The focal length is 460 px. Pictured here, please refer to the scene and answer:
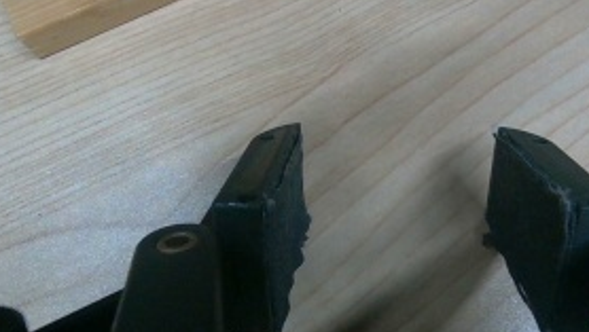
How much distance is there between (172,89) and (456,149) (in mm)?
76

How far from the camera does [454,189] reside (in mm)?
108

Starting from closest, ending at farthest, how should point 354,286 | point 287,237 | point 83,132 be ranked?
1. point 287,237
2. point 354,286
3. point 83,132

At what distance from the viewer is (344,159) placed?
114mm

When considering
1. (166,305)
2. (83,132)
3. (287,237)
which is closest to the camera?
(166,305)

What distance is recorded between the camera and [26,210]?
0.119 m

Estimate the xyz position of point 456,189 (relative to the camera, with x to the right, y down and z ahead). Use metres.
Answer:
(0.039, 0.006, 0.108)

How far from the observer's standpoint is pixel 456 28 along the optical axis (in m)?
0.125

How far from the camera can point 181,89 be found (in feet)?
0.414

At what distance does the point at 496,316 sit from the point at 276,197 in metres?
0.059

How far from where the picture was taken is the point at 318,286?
10.4 centimetres

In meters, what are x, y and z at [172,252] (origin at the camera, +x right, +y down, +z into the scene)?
(-0.017, 0.012, 0.069)

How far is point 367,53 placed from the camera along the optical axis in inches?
4.90

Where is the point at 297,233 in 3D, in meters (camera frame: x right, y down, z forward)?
(0.001, 0.013, 0.090)

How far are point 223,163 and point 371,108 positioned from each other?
40 mm

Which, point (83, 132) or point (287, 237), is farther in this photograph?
point (83, 132)

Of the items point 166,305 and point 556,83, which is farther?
point 556,83

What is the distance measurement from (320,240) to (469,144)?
0.044m

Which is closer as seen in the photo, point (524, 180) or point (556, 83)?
point (524, 180)

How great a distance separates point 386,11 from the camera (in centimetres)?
12.9

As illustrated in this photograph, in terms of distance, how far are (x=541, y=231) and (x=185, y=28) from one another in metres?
0.107

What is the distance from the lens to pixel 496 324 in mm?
96

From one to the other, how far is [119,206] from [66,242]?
14 mm
